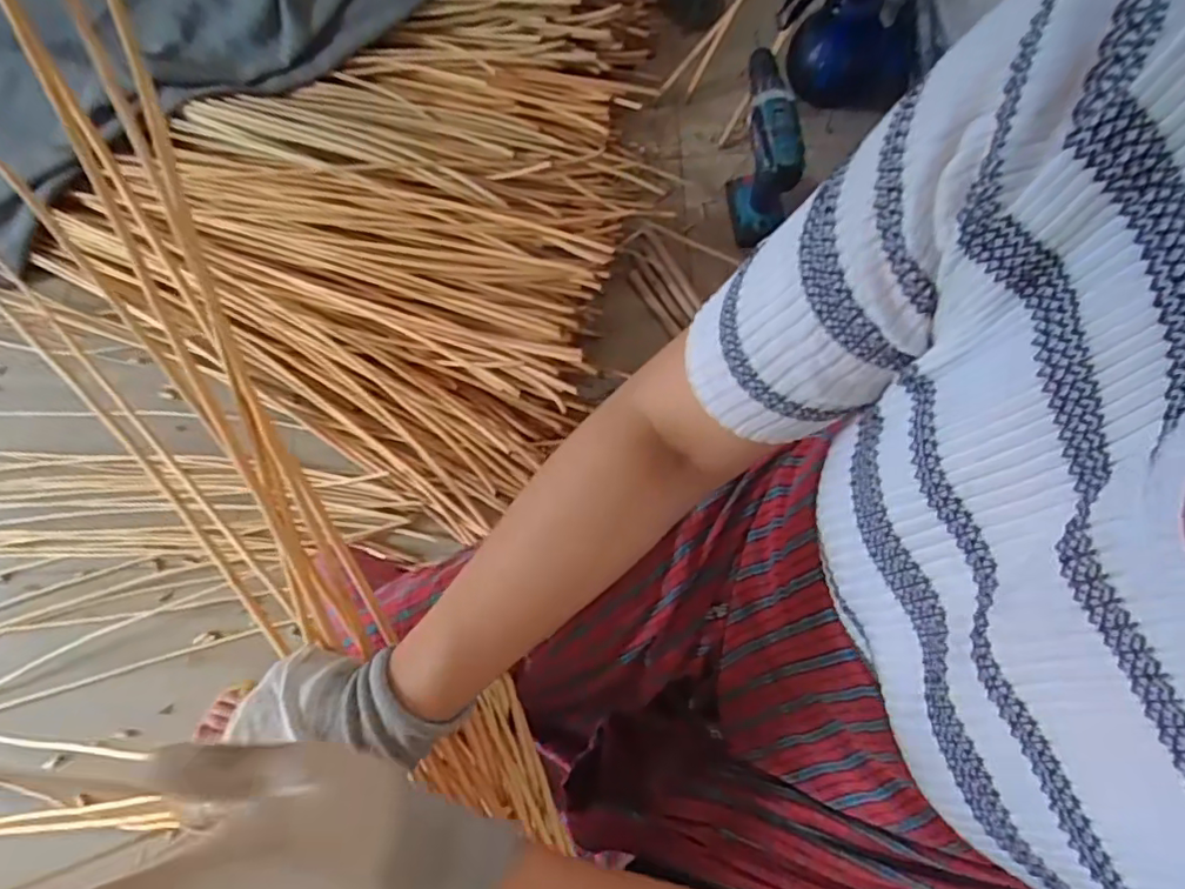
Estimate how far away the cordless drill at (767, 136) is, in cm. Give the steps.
Edge pixels: (775, 56), (739, 248)
Real size ≈ 27.0 cm
Size in pixels = √((775 - 739)² + (248 - 56)²) = 195 px
Focal length ≈ 680 px
Depth = focal length · real size / size in pixels = 680 · 27.0 / 195 = 94.2 cm
